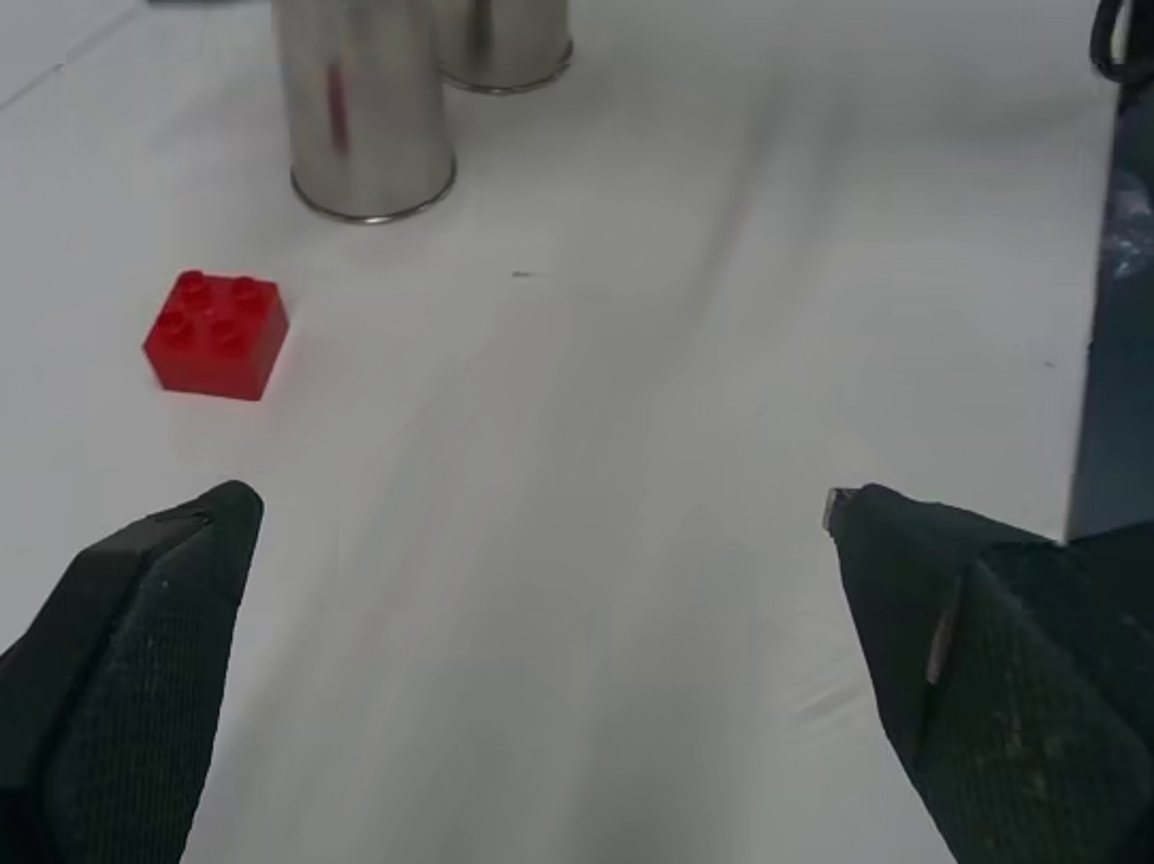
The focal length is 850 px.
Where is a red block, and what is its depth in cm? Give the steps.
Position in the image: (214, 331)
Edges: (152, 326), (283, 343)
Apparent span = √((283 - 152)² + (343 - 326)²) = 132 px
Physical span ≈ 3.7 cm
Distance from the camera = focal length × physical span / apparent span = 850 × 3.7 / 132 = 23.8 cm
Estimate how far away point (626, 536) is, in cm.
22.1
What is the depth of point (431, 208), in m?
0.298
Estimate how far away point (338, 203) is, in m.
0.293
